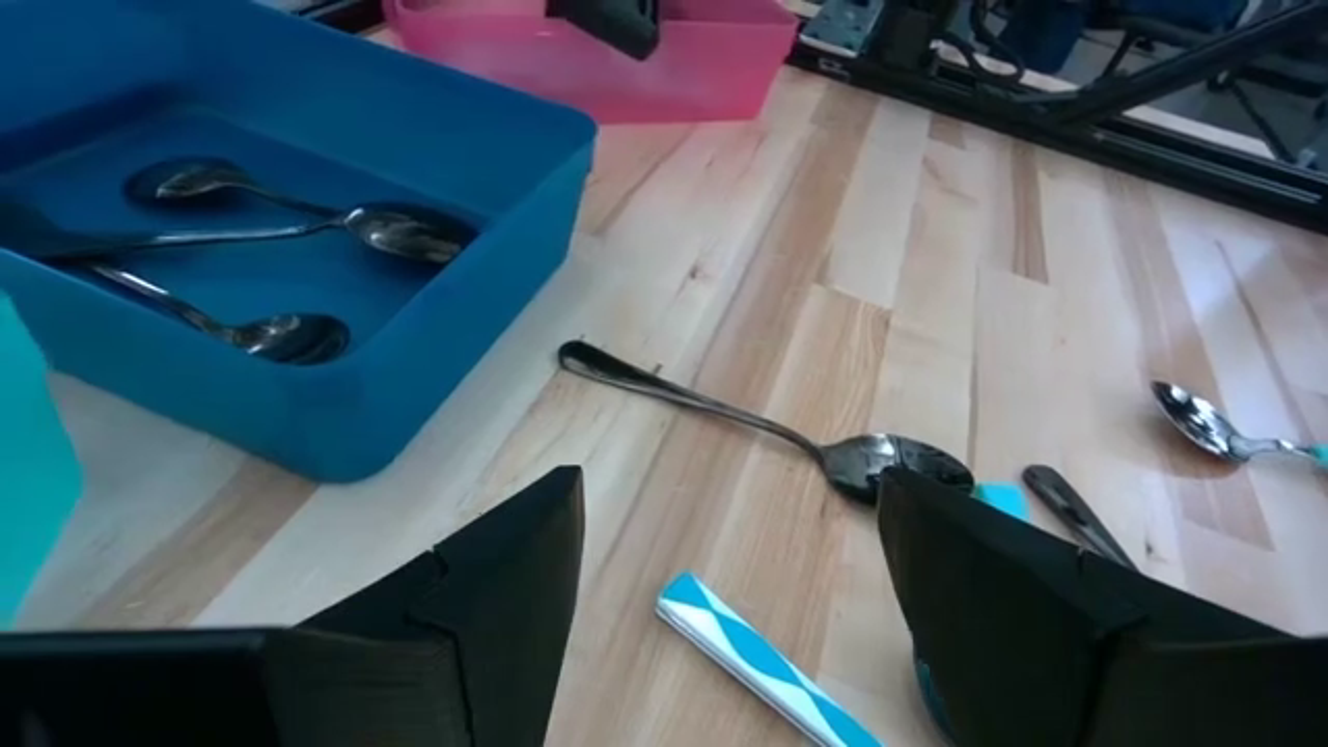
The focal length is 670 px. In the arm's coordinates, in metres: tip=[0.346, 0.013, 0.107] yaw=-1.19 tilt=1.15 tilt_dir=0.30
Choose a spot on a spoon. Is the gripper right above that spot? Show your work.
Spoon: pixel (851, 459)
Spot straight below the gripper: (631, 734)
Error right in the picture ≈ 0.080 m
Error up in the picture ≈ 0.101 m
Picture right, in the arm's axes = (cos(yaw), sin(yaw)) = (cos(-1.19), sin(-1.19)) = (0.372, -0.928)
Picture up, in the arm's axes = (-sin(yaw), cos(yaw)) = (0.928, 0.372)
Move = error right * picture right + error up * picture up = 0.080 * (0.372, -0.928) + 0.101 * (0.928, 0.372) = (0.123, -0.037) m
New position = tip + move = (0.346, 0.013) + (0.123, -0.037) = (0.469, -0.024) m
Length of the move = sqrt(0.123^2 + (-0.037)^2) = 0.128 m
Lined up (within 0.02 m)? 0.128 >= 0.02, so no
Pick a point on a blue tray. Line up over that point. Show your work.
Blue tray: pixel (146, 81)
Spot straight below the gripper: (631, 734)
Error right in the picture ≈ -0.270 m
Error up in the picture ≈ 0.287 m
Picture right, in the arm's axes = (cos(yaw), sin(yaw)) = (cos(-1.19), sin(-1.19)) = (0.372, -0.928)
Picture up, in the arm's axes = (-sin(yaw), cos(yaw)) = (0.928, 0.372)
Move = error right * picture right + error up * picture up = -0.270 * (0.372, -0.928) + 0.287 * (0.928, 0.372) = (0.166, 0.357) m
New position = tip + move = (0.346, 0.013) + (0.166, 0.357) = (0.512, 0.370) m
Length of the move = sqrt(0.166^2 + 0.357^2) = 0.394 m
Lined up before moving (within 0.02 m)? 0.394 >= 0.02, so no
